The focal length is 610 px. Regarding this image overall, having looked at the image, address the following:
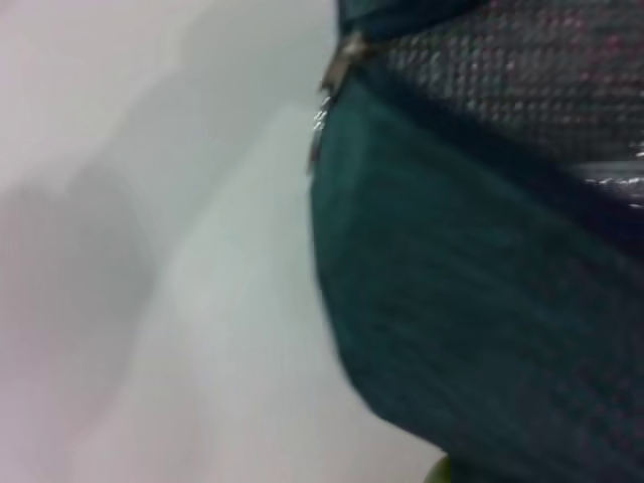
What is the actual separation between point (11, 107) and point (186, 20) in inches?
4.30

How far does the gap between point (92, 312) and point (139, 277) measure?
0.086 feet

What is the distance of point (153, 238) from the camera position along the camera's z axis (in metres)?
0.290

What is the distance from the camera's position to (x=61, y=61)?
1.144ft

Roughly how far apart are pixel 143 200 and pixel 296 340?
109 millimetres

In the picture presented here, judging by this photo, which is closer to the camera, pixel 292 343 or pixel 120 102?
pixel 292 343

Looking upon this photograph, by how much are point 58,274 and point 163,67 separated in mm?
122

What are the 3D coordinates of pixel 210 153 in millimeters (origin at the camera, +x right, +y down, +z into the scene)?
(-58, -45, 301)

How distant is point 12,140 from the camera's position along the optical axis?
334 mm

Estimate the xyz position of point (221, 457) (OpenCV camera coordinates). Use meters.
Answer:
(-0.042, 0.085, 0.243)

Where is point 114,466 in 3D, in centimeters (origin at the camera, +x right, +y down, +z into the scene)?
(-8.8, 9.1, 25.1)

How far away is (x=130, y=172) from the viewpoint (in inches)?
12.15

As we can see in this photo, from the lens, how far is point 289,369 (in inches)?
9.88

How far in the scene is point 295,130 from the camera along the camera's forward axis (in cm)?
29.2

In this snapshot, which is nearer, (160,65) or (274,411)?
(274,411)

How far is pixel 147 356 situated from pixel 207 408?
38 millimetres

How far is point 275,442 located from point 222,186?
0.397 feet

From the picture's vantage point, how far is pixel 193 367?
260 mm

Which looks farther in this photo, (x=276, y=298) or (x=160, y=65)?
(x=160, y=65)

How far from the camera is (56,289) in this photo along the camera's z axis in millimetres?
291

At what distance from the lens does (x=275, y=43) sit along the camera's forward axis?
1.032 ft
